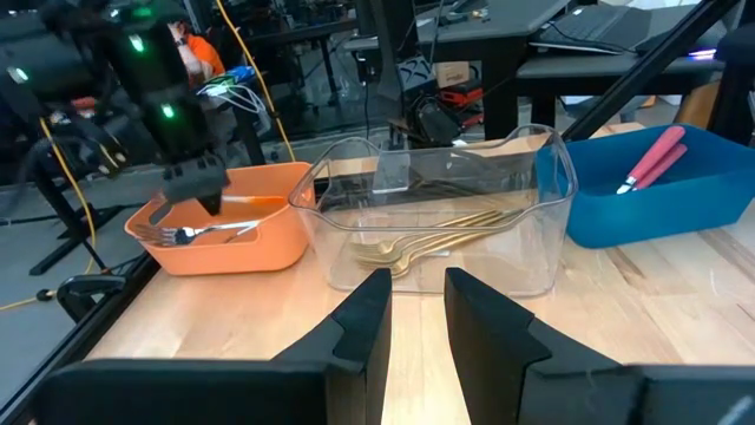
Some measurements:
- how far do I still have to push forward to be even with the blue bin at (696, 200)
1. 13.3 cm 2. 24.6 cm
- 2
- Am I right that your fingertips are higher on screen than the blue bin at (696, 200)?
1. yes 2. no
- 2
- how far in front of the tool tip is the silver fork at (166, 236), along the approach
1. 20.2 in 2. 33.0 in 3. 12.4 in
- 3
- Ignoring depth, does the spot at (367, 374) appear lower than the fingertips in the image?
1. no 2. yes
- 2
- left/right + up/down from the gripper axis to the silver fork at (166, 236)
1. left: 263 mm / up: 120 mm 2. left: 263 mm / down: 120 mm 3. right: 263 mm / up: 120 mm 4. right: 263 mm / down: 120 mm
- 2
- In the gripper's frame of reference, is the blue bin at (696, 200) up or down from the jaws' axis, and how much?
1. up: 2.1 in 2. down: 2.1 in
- 2
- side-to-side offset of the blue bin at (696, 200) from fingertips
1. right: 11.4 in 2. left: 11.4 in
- 1
